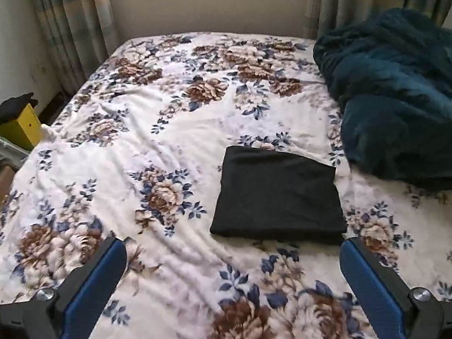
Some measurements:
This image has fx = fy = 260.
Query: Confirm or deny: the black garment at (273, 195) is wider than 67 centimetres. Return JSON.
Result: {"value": false}
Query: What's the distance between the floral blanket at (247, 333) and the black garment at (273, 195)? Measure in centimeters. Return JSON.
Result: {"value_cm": 32.5}
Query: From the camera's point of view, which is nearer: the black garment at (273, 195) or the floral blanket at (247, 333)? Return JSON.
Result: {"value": "floral blanket"}
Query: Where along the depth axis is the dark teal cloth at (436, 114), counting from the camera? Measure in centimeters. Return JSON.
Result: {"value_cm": 52.4}
